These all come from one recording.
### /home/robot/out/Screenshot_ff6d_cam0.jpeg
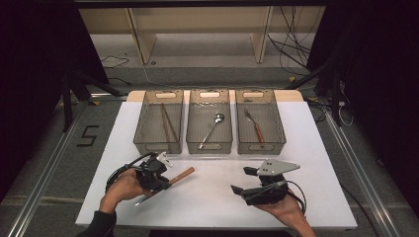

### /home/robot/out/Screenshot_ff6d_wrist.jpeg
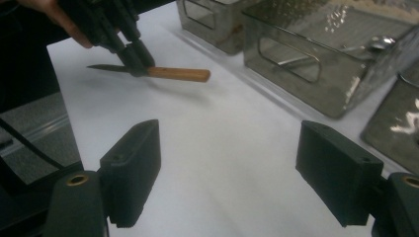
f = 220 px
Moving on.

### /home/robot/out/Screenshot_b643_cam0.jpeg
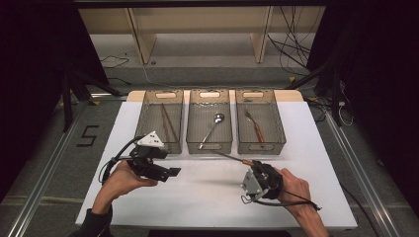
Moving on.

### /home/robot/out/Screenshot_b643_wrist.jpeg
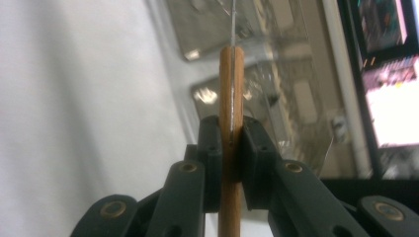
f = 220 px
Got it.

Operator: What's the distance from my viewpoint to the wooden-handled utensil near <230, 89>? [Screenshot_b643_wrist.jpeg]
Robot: 0.092 m
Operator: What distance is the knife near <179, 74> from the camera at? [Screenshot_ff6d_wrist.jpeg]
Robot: 0.268 m
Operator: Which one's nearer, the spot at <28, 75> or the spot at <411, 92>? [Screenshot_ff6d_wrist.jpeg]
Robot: the spot at <411, 92>
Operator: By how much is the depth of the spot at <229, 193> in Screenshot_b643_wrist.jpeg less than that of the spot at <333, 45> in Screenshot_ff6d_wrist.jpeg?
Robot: 0.230 m
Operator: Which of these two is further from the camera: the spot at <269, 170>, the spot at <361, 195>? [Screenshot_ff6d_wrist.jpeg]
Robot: the spot at <269, 170>
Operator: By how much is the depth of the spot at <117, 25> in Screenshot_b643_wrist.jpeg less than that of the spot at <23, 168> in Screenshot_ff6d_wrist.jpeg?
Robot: 0.876 m
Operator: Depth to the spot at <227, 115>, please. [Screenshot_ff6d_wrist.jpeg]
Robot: 0.253 m
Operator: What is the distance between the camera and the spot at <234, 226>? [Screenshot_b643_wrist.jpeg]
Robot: 0.089 m
